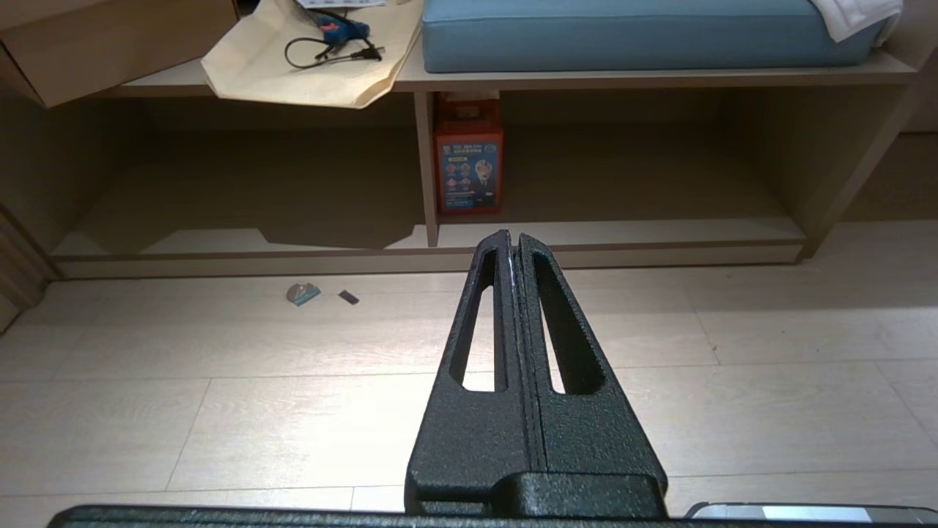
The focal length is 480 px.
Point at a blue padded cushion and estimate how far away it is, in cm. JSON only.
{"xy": [622, 33], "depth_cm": 71.9}
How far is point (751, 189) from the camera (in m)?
1.108
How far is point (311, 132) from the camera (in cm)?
128.6
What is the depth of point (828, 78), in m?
0.754
